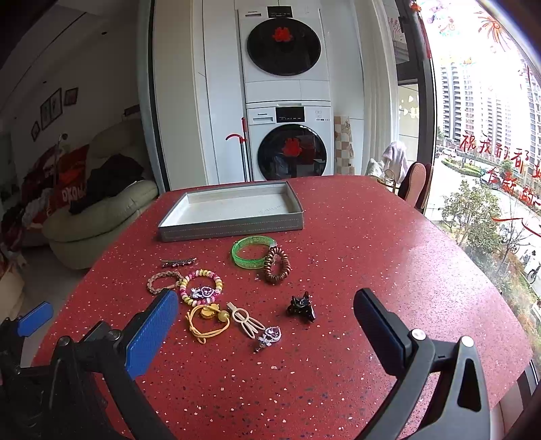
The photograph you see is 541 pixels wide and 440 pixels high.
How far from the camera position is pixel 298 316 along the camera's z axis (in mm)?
227

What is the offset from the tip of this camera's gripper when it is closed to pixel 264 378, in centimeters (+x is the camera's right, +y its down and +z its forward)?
(-0.2, 10.4, 3.3)

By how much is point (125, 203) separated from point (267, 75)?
1192mm

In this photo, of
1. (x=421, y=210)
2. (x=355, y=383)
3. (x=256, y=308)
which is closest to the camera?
(x=355, y=383)

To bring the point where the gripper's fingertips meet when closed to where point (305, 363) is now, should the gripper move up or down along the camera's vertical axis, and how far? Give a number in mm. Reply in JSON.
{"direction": "down", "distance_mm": 94}

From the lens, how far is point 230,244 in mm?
372

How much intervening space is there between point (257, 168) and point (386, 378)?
1.45m

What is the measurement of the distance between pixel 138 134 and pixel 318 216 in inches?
63.78

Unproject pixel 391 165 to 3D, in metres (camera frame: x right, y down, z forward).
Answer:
(0.646, -0.334, 0.882)

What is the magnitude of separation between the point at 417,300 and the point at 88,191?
165.1 cm

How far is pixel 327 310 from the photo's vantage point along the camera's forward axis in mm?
229

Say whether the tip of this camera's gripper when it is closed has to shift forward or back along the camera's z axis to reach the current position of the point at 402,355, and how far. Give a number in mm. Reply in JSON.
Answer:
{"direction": "back", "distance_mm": 74}

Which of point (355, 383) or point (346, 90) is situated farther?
point (346, 90)

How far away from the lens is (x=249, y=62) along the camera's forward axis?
1060 mm

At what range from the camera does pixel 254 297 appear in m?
0.26

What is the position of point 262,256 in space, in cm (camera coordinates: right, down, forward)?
(-0.3, 4.0, 33.7)

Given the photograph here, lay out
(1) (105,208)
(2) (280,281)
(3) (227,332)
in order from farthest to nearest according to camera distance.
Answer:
(1) (105,208), (2) (280,281), (3) (227,332)

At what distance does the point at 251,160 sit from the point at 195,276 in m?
1.22

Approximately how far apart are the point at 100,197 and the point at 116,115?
51.48 inches

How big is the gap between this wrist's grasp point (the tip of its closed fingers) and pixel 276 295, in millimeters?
138

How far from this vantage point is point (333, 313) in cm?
22.4

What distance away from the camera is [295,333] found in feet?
0.68

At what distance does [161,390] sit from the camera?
144 millimetres

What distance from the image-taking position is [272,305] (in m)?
0.25

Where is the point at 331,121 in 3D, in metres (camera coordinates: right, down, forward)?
(0.473, -0.777, 1.267)

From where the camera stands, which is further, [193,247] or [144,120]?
[144,120]
